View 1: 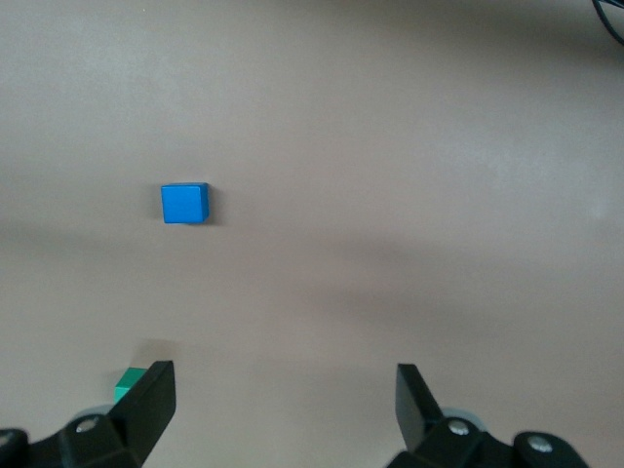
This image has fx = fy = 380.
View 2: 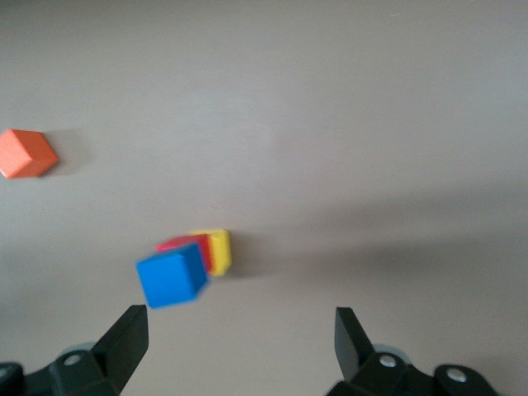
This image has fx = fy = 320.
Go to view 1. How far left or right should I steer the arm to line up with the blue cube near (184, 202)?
15.3 cm to the left

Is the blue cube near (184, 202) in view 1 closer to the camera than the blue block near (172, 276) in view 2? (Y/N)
N

